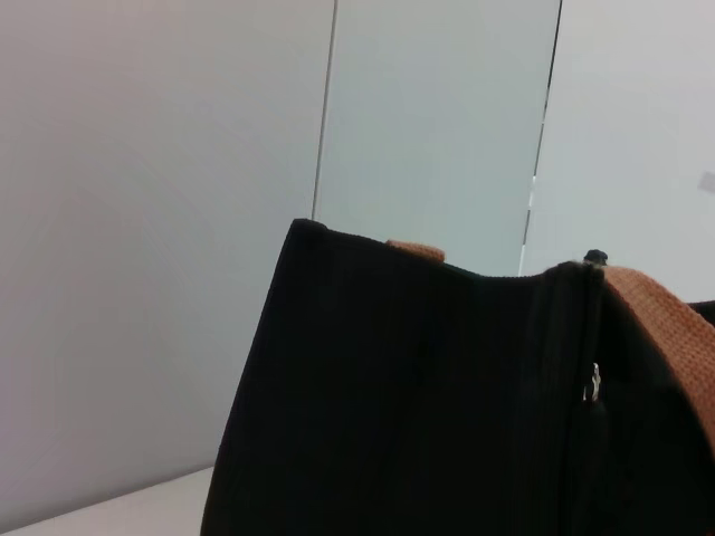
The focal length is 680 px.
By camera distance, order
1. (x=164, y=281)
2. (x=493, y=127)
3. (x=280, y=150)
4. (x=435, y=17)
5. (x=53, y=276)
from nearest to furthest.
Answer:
1. (x=53, y=276)
2. (x=164, y=281)
3. (x=280, y=150)
4. (x=435, y=17)
5. (x=493, y=127)

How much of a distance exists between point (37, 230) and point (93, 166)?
1.88 inches

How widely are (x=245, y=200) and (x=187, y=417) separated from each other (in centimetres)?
15.9

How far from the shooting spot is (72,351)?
1.325 feet

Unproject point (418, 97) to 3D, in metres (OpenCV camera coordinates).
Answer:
(0.064, -0.162, 0.634)

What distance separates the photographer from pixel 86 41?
1.232 ft

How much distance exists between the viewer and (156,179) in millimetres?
426

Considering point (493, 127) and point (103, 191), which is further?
point (493, 127)

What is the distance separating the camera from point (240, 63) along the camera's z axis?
0.461 m

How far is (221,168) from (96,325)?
132 millimetres

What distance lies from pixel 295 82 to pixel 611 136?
467 millimetres

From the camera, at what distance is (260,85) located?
1.570 feet

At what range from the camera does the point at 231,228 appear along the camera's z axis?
481 millimetres

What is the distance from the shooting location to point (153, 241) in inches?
17.04

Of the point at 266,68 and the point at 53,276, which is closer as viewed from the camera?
the point at 53,276

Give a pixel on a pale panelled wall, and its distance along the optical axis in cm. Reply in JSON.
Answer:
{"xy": [436, 123], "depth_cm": 66.6}

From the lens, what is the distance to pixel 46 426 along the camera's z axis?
0.400m

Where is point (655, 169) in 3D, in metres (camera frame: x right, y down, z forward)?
(0.351, -0.118, 0.789)
